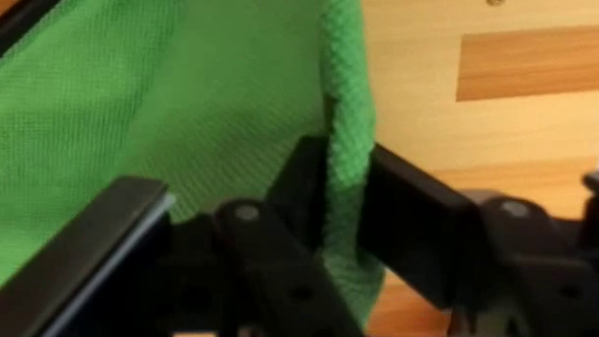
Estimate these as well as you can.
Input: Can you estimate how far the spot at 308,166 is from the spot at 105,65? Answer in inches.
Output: 5.2
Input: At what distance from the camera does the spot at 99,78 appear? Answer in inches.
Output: 10.0
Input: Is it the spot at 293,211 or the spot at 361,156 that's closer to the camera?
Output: spot at 293,211
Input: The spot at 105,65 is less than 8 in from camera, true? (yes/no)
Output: No
